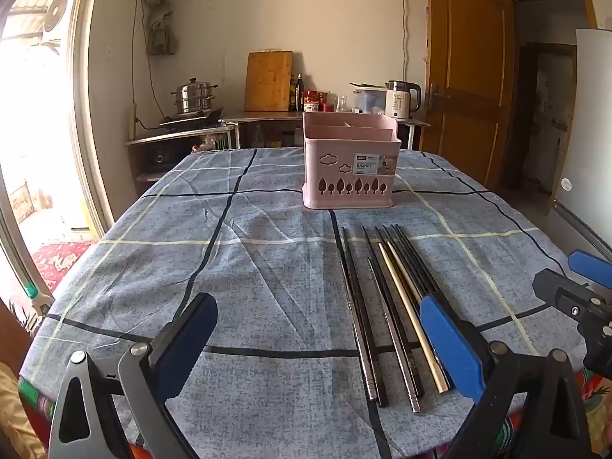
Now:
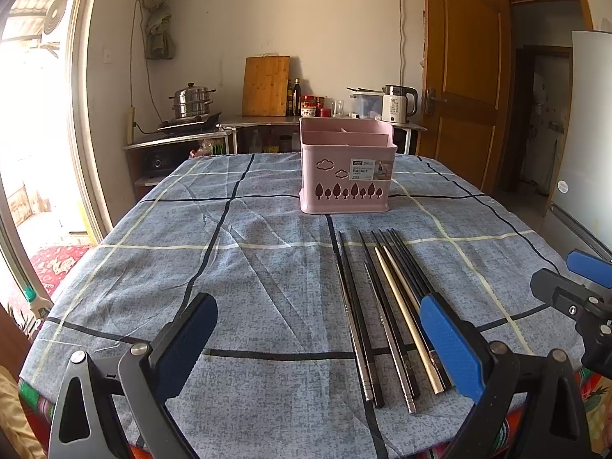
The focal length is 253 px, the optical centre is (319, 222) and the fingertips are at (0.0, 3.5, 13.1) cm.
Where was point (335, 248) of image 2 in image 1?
[338, 243]
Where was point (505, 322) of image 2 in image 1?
[509, 321]
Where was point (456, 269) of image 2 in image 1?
[461, 266]
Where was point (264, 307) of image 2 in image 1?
[267, 304]
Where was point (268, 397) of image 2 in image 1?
[270, 396]
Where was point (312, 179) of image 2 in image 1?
[315, 174]
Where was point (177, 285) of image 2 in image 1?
[178, 281]
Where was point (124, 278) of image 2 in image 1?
[124, 274]
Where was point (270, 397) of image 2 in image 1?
[272, 396]
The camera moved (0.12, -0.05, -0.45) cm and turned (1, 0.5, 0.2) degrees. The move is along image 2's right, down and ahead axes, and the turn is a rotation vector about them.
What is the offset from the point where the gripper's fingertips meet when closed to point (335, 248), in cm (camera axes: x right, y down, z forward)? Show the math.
Same point in image 1: (338, 243)
Lens distortion: small
Without the rotation = (338, 243) rotated by (-1, -0.5, -0.2) degrees = (336, 247)
Disparity in x = 336 - 335 = 1 px, too small to triangulate
Depth by eye ≈ 31.7 cm
Right of the camera = (x - centre x) × depth / focal length = (335 - 319) × 31.7 / 253 = 2.0 cm
Down from the camera = (y - centre y) × depth / focal length = (248 - 222) × 31.7 / 253 = 3.3 cm
Offset = (right, down, depth) - fingertips = (2.0, 3.3, 31.7) - (0.0, 3.5, 13.1) = (2.0, -0.2, 18.6) cm
Between the fingers? no
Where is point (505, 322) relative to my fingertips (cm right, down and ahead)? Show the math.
Same point in image 1: (509, 321)
Lens distortion: too large to triangulate
Depth by eye ≈ 19.5 cm
Right of the camera ≈ 19.3 cm
Down from the camera ≈ 10.4 cm
Offset = (right, down, depth) - fingertips = (19.3, 10.4, 19.5) - (0.0, 3.5, 13.1) = (19.3, 6.9, 6.4) cm
Between the fingers? no
